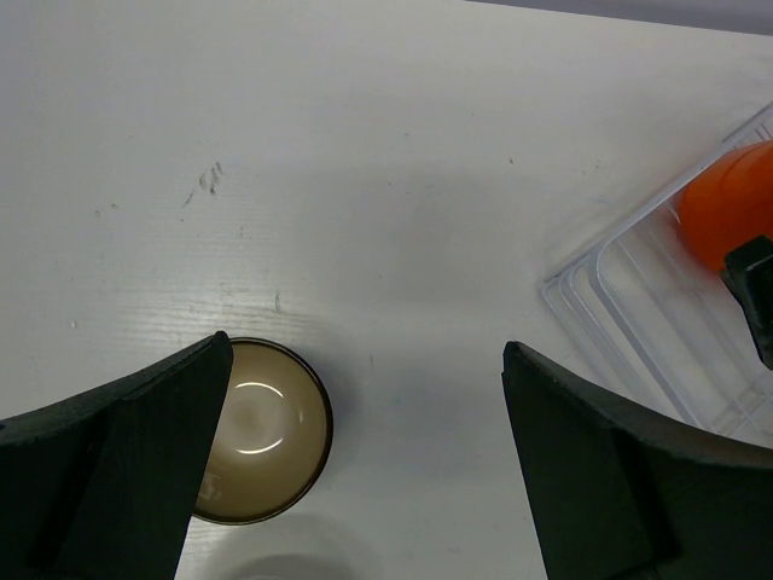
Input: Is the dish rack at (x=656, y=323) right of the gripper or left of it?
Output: right
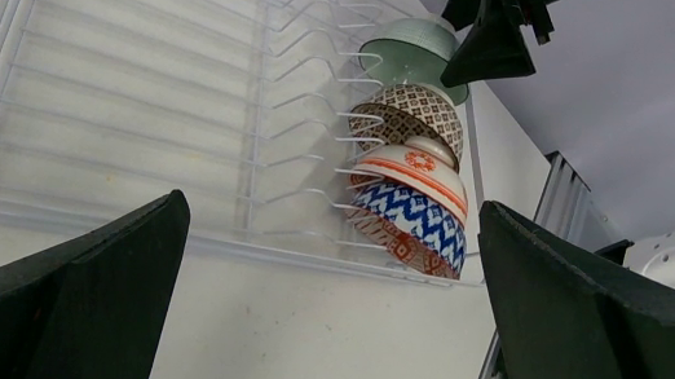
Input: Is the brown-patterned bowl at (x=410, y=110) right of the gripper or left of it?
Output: right
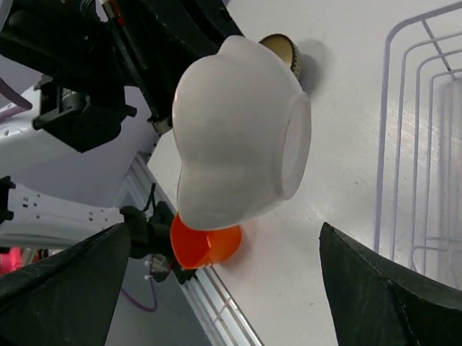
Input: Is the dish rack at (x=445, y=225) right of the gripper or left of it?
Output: right
